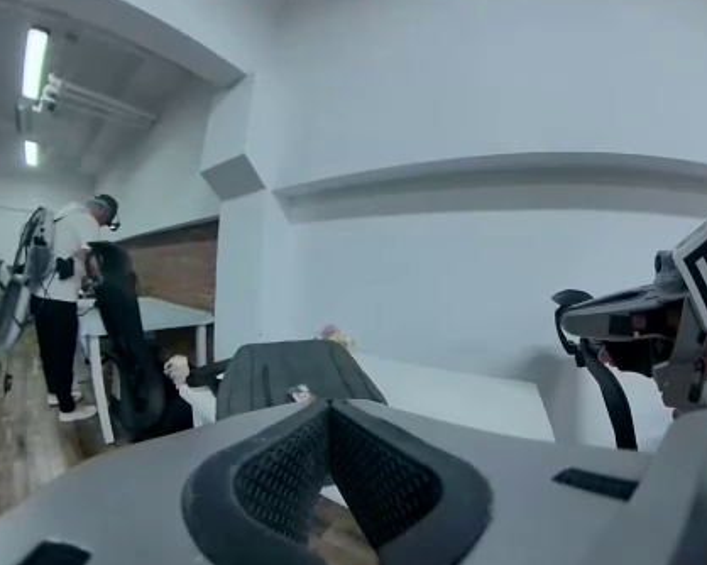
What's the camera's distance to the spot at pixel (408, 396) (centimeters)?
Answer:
Close to 60.8 centimeters.
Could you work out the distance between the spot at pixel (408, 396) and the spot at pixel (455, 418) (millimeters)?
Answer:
Best guess: 134 millimeters.
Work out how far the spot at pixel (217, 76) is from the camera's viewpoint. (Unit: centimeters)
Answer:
Somewhere near 102.6 centimeters.
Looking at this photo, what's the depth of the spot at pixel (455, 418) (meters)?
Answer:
About 0.505 meters from the camera.
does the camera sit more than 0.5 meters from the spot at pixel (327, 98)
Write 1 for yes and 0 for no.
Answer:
1
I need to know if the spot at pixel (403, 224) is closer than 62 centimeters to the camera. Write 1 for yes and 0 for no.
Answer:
0
